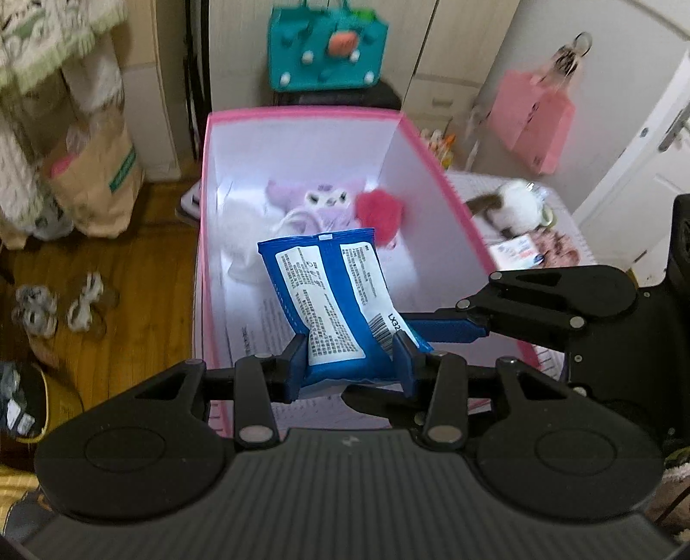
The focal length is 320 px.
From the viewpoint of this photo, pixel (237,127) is 28cm away.
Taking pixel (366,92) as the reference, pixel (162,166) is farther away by 27cm.
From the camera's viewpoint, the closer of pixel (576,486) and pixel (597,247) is pixel (576,486).
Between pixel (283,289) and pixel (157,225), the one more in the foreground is pixel (283,289).
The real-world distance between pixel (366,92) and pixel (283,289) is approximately 80cm.
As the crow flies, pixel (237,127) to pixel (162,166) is 105cm.
